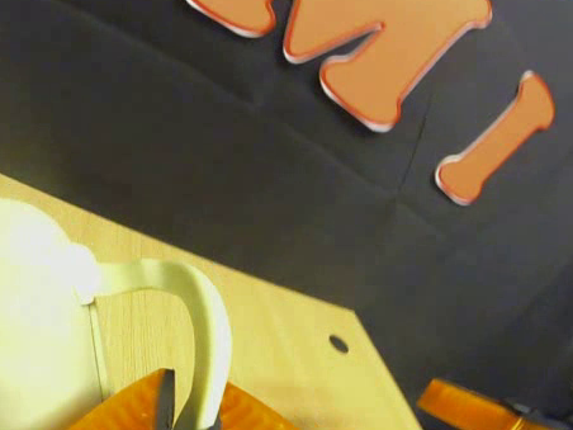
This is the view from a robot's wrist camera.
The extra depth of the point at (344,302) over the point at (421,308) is 0.16 metres.
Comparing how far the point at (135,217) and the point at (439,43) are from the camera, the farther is the point at (135,217).
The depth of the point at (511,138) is 0.68 metres.
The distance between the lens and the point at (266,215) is 0.71 metres.
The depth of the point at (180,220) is 0.67 metres.
